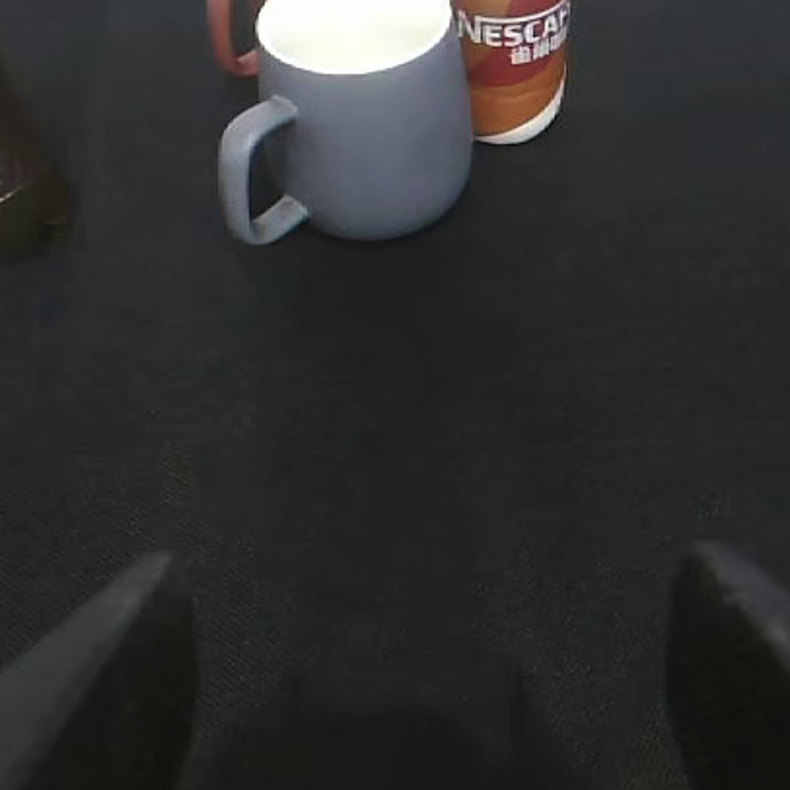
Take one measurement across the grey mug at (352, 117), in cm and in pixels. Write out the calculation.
Actual size ≈ 7.7 cm
Endpoints: (236, 117), (469, 117)
Apparent size = 469 - 236 = 233 px
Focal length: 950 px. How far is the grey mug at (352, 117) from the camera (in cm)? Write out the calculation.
Depth = focal length * actual size / apparent size = 950 * 7.7 / 233 = 31.4 cm
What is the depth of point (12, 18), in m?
0.426
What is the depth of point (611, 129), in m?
0.356
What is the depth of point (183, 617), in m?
0.116
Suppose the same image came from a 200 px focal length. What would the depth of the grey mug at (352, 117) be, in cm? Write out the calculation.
Depth = focal length * actual size / apparent size = 200 * 7.7 / 233 = 6.6 cm
